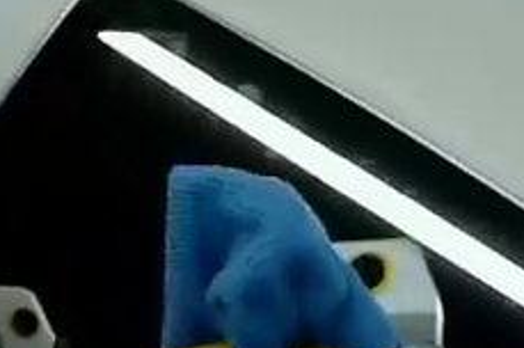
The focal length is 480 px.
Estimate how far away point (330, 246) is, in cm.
10.7
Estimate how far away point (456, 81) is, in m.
0.143
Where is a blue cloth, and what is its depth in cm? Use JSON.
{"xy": [255, 280], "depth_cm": 10.1}
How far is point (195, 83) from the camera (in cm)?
16.0
